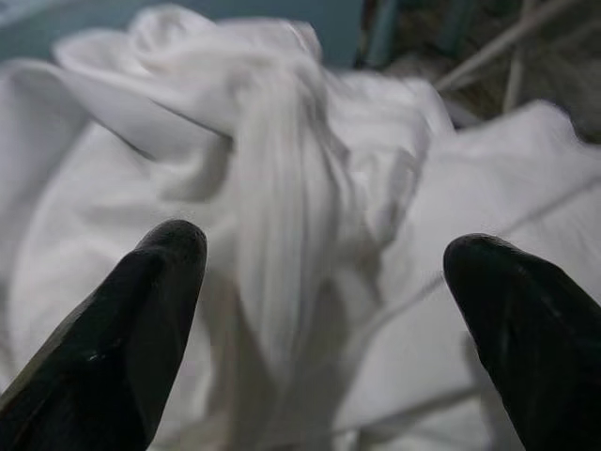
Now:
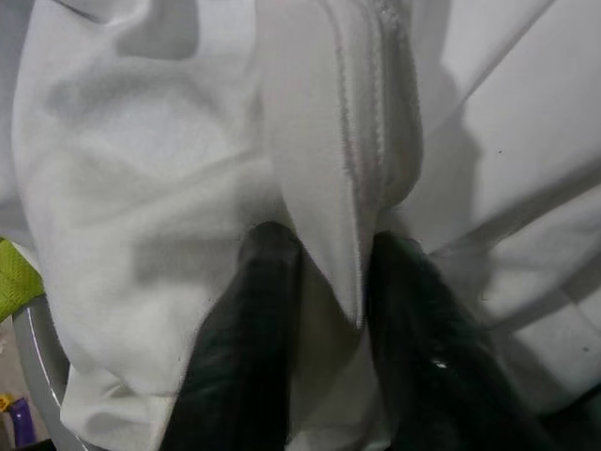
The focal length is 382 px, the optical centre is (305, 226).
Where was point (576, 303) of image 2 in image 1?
out of view
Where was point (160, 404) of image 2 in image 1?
out of view
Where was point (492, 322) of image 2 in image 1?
out of view
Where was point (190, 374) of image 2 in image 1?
on the gripper
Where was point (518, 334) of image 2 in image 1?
out of view
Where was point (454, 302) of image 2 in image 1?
on the gripper
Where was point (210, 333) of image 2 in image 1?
on the gripper
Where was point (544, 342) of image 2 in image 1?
out of view
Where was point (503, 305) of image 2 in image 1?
out of view
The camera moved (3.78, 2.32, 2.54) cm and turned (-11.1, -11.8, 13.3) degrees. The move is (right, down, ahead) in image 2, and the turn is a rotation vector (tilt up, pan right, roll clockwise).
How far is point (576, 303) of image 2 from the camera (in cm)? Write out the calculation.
Same point in image 1: out of view, so can't triangulate
Depth by eye: about 10.2 cm
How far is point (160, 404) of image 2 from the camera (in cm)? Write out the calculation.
Same point in image 1: out of view, so can't triangulate
Depth by eye: about 9.8 cm
